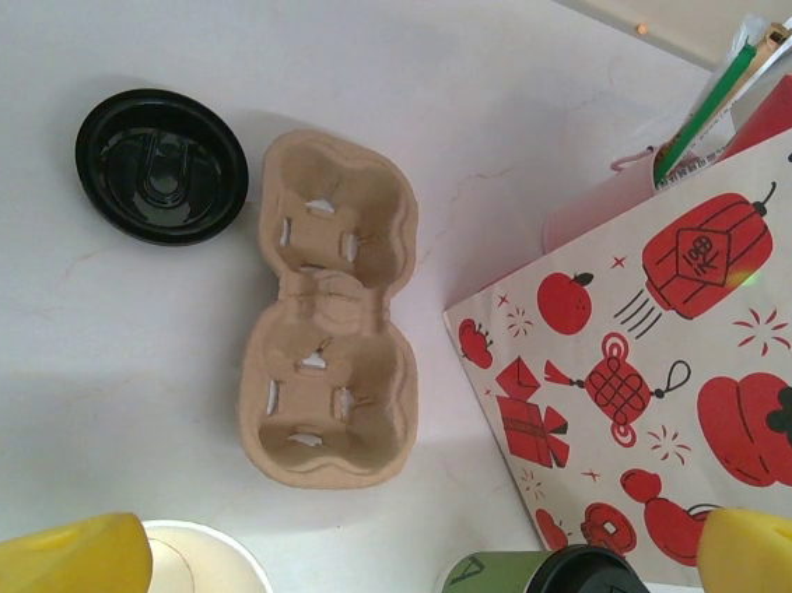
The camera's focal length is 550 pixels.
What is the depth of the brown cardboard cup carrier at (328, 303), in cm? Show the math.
Physical span ~ 21.1 cm
Endpoints: (328, 136), (328, 487)
Apparent span = 487 - 136 = 351 px
Distance from the camera = focal length * physical span / apparent span = 550 * 21.1 / 351 = 33.1 cm
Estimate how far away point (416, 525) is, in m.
0.36
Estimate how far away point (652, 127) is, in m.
0.63
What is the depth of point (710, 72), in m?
0.78
